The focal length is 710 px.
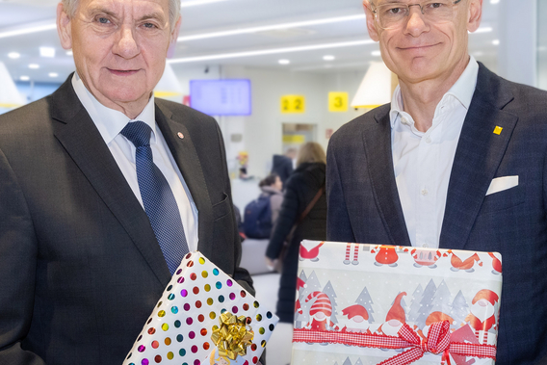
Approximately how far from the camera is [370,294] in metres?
1.26

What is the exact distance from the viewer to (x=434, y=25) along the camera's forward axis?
1.51 metres

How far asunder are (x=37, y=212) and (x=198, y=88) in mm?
10994

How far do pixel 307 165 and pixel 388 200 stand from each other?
12.4ft

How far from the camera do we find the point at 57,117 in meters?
1.50

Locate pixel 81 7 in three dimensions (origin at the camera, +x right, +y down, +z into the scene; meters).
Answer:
(-0.40, -0.37, 1.50)

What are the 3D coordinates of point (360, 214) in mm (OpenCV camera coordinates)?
(198, 72, 1613)

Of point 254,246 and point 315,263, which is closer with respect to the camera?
point 315,263

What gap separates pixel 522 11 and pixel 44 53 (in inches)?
472

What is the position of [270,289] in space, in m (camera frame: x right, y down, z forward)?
(-0.04, 1.30, 8.67)

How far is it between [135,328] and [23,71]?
719 inches

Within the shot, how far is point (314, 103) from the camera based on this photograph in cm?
1956

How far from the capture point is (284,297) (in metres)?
5.22

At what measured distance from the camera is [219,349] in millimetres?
1319

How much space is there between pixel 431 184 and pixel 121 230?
0.66 meters

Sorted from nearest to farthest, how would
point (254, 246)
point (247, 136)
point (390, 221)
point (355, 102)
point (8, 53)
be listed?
point (390, 221) < point (355, 102) < point (254, 246) < point (8, 53) < point (247, 136)

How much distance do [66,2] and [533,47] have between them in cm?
454

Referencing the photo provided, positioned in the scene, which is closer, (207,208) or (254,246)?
(207,208)

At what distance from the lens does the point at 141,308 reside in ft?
4.69

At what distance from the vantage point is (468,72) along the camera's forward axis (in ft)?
5.21

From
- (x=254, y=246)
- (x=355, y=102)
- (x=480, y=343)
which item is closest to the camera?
(x=480, y=343)

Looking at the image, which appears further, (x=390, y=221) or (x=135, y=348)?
(x=390, y=221)

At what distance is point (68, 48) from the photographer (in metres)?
1.72
